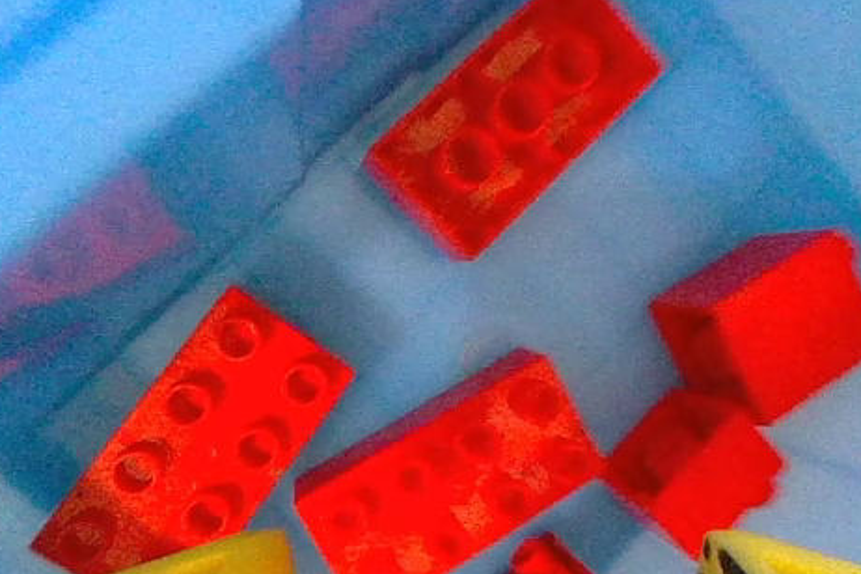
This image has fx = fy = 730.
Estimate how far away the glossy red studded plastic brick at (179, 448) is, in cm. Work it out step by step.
Actual size ≈ 3.1 cm
Opposite edges: (133, 413), (255, 507)
Apparent size = √((255 − 133)² + (507 − 413)²) = 154 px
Distance from the camera = focal length × actual size ÷ apparent size = 730 × 3.1 ÷ 154 = 14.7 cm
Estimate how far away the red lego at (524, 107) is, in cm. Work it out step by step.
Actual size ≈ 6.3 cm
Opposite edges: (411, 214), (621, 18)
Apparent size = √((621 − 411)² + (214 − 18)²) = 287 px
Distance from the camera = focal length × actual size ÷ apparent size = 730 × 6.3 ÷ 287 = 16.0 cm
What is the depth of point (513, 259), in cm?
18.3
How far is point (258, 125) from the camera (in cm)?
8.9
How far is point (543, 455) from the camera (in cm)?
16.4
